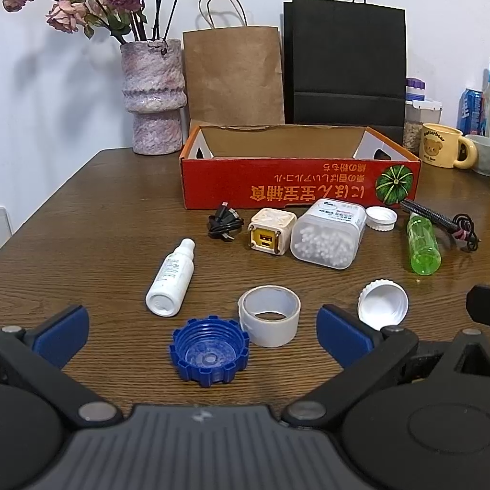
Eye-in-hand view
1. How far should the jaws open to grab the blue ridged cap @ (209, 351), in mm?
approx. 53 mm
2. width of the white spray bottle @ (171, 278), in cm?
approx. 2.8 cm
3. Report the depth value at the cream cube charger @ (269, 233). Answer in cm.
approx. 36.3 cm
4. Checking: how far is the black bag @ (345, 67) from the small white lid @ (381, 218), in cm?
approx. 40.1 cm
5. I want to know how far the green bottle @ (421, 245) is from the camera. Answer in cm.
approx. 31.5 cm
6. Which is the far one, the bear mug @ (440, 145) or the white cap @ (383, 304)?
the bear mug
